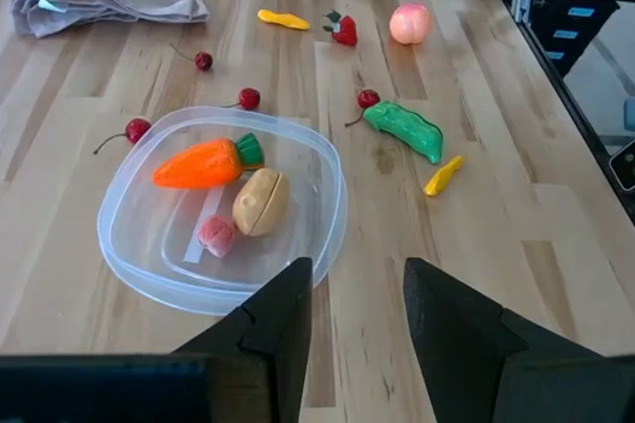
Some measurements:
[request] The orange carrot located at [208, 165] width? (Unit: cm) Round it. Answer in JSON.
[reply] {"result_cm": 4}
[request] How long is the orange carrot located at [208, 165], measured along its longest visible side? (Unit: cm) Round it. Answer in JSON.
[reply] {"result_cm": 9}
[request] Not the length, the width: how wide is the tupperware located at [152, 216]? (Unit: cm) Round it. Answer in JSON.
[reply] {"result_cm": 20}
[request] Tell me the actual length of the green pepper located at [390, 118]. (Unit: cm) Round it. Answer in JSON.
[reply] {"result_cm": 8}
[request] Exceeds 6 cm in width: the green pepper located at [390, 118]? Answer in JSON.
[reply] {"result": false}
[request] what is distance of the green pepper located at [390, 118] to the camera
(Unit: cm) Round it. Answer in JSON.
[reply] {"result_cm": 39}
